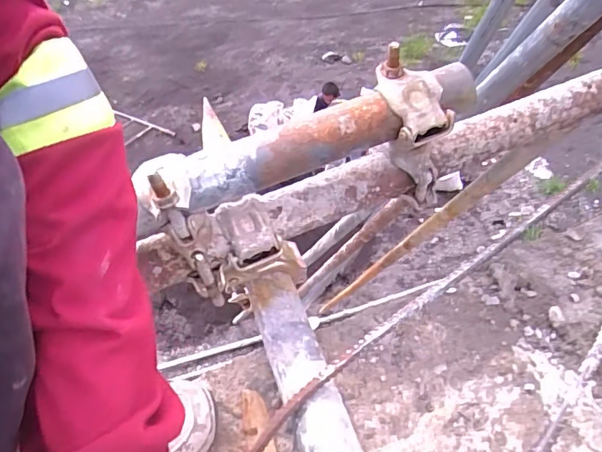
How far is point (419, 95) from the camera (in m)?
0.408
